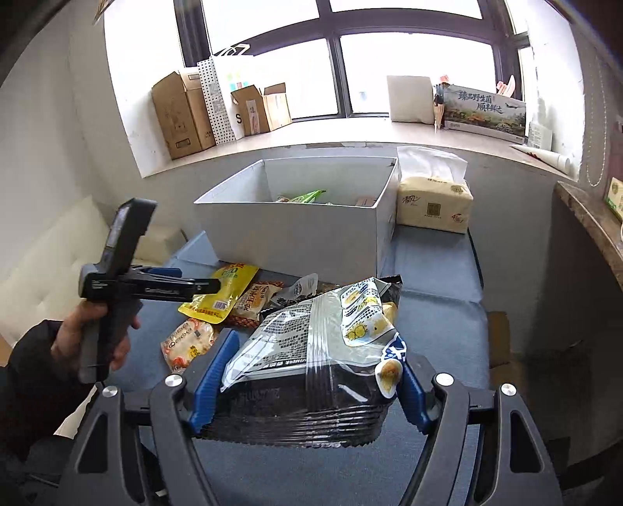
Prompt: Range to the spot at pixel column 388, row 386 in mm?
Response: Depth: 80 mm.

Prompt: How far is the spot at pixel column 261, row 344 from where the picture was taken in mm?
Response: 114 mm, roughly.

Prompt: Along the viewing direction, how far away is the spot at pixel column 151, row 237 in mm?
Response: Around 893 mm.

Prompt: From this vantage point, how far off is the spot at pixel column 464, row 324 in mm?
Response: It's about 238 mm away.

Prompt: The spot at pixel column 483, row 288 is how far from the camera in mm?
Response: Estimated at 549 mm.

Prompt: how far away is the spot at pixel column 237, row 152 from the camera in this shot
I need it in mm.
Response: Estimated at 585 mm.

